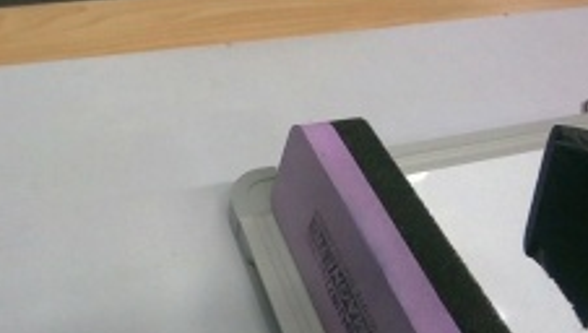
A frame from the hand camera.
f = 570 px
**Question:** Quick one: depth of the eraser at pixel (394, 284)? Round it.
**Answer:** ~0.17 m

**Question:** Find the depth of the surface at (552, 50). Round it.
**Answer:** ~0.38 m

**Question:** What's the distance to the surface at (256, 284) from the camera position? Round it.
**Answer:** ~0.23 m

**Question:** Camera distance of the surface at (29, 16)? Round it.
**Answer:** ~0.36 m

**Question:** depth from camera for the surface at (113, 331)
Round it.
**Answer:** ~0.21 m

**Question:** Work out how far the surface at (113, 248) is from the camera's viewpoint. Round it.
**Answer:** ~0.23 m

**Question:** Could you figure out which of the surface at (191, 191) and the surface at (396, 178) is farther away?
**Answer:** the surface at (191, 191)

